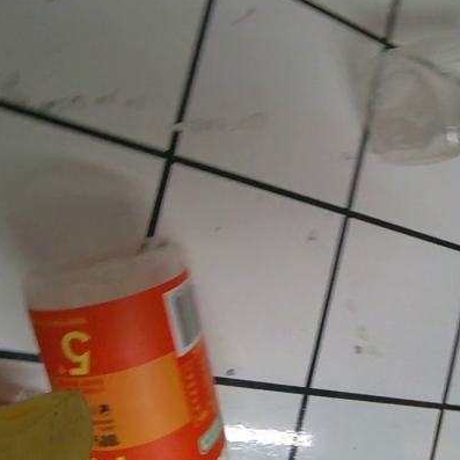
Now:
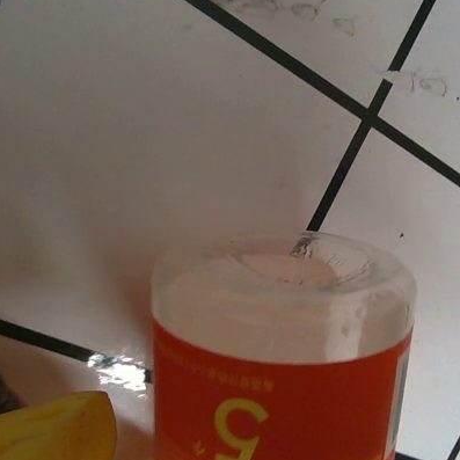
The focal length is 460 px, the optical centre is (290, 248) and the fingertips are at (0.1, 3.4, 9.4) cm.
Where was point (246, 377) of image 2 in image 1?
[70, 318]
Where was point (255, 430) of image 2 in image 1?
[86, 347]
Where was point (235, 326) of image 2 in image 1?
[62, 294]
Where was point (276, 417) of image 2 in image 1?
[93, 337]
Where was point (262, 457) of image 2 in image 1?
[94, 362]
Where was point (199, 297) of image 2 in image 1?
[44, 285]
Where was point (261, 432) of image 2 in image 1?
[89, 348]
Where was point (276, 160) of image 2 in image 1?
[110, 198]
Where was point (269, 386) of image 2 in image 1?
[84, 320]
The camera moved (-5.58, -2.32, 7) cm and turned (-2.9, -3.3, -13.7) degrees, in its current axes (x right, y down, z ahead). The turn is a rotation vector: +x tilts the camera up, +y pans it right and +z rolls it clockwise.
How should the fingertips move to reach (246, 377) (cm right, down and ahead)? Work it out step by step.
In image 1: (70, 318)
Lens distortion: small
Corrected for the turn = (70, 318) rotated by (2.9, 3.3, 13.7) degrees = (95, 244)
Parallax in x = 95 - 246 = -151 px
Pixels from centre = 95 - 290 = -195 px
Depth = (focal length * move right - pixels from centre * move ahead) / parallax = (460 * (-5.58) - (-195) * 7) / (-151) = (-2566.8 - (-1365)) / (-151) = -1201.8 / (-151) = 8.0 cm
Right of the camera = (x - centre x) * depth / focal length = (246 - 290) * 8.0 / 460 = -0.8 cm
Down from the camera = (y - centre y) * depth / focal length = (377 - 248) * 8.0 / 460 = 2.2 cm
From the fingertips = (right, down, depth) - fingertips = (-0.8, 2.2, 8.0) - (0.1, 3.4, 9.4) = (-0.9, -1.2, -1.4) cm
Between the fingers? maybe
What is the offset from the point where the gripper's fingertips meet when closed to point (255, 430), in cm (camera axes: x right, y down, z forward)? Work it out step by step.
In image 1: (86, 347)
Lens distortion: small
Corrected for the turn = (86, 347) rotated by (2.9, 3.3, 13.7) degrees = (104, 275)
Parallax in y = 275 - 430 = -155 px
Pixels from centre = 275 - 248 = 27 px
Depth = (focal length * move down - pixels from centre * move ahead) / parallax = (460 * (-2.32) - 27 * 7) / (-155) = (-1067.2 - 189) / (-155) = -1256.2 / (-155) = 8.1 cm
Right of the camera = (x - centre x) * depth / focal length = (255 - 290) * 8.1 / 460 = -0.6 cm
Down from the camera = (y - centre y) * depth / focal length = (430 - 248) * 8.1 / 460 = 3.2 cm
From the fingertips = (right, down, depth) - fingertips = (-0.6, 3.2, 8.1) - (0.1, 3.4, 9.4) = (-0.7, -0.2, -1.3) cm
Between the fingers? yes
